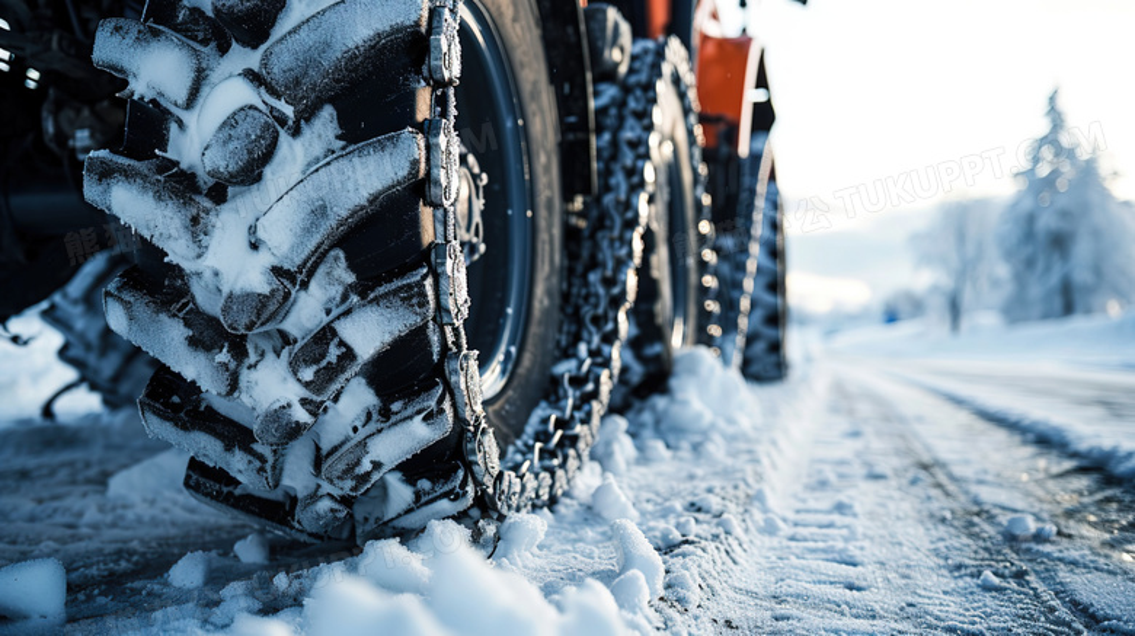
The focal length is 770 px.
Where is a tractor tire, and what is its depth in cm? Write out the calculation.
Pixel: (665, 205)
Edges: (651, 40), (662, 383)
Size in the image = √((662 - 651)² + (383 - 40)²) = 343 px
Physical size ≈ 145.9 cm
Distance from the camera = focal length · physical size / size in the image = 770 · 145.9 / 343 = 327.5 cm
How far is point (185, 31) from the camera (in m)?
1.620
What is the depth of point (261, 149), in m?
1.613
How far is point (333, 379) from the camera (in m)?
1.680
